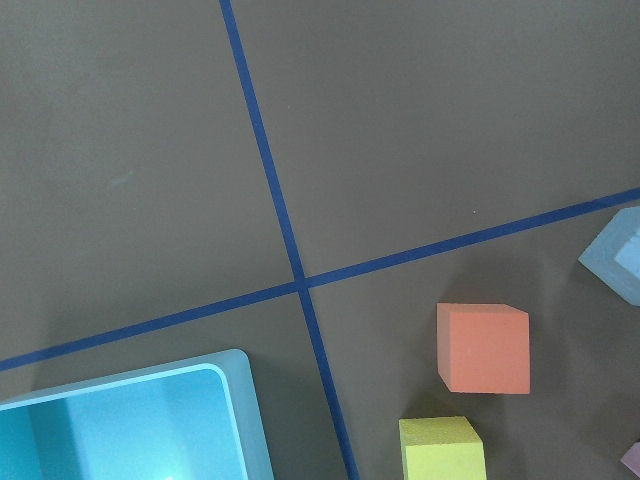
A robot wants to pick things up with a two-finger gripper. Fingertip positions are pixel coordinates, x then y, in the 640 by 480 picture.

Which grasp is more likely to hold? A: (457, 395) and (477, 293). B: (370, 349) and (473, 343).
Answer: A

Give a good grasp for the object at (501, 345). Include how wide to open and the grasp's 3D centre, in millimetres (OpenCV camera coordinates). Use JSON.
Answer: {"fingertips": [[471, 395], [484, 295]], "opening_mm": 84, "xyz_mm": [131, 86, 386]}

